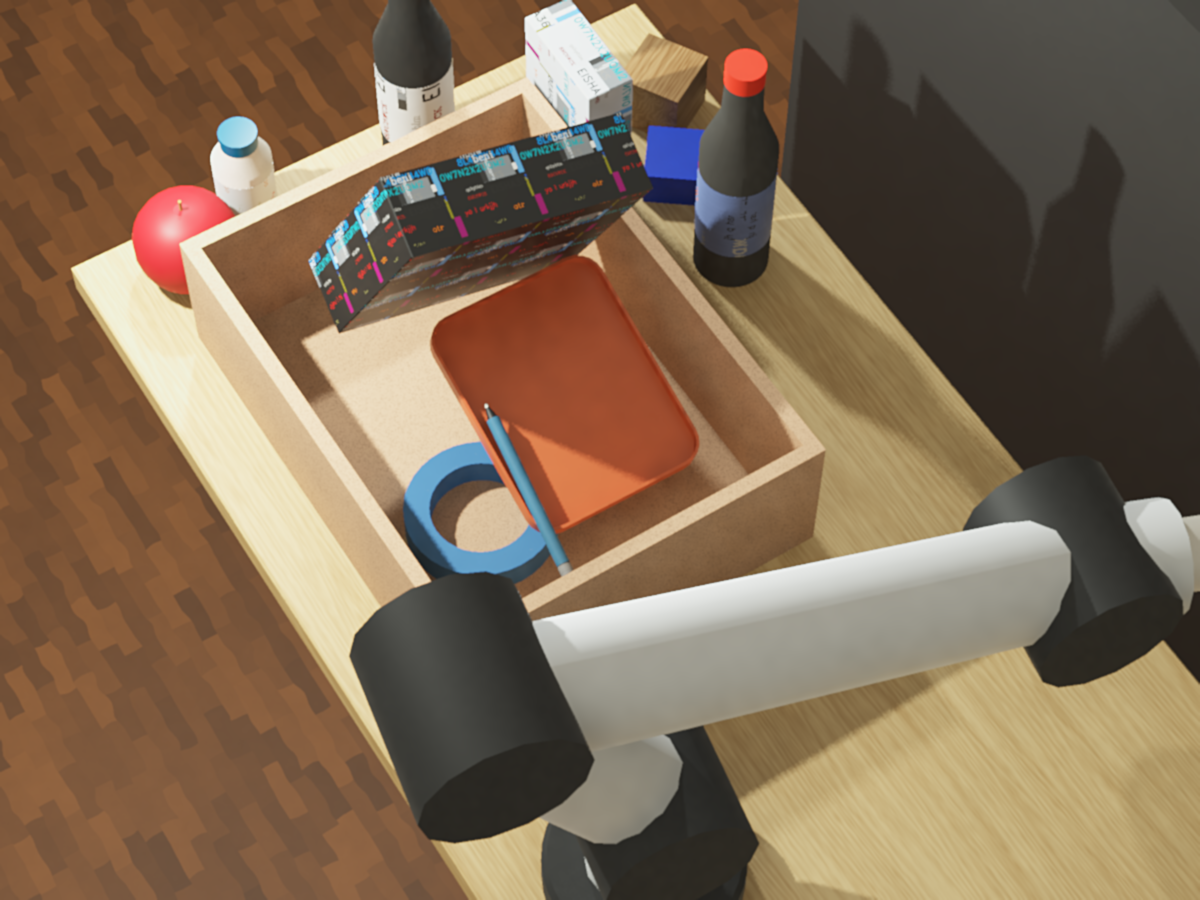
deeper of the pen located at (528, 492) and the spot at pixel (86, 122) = spot at pixel (86, 122)
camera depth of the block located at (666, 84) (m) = 2.2
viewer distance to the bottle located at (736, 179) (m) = 2.0
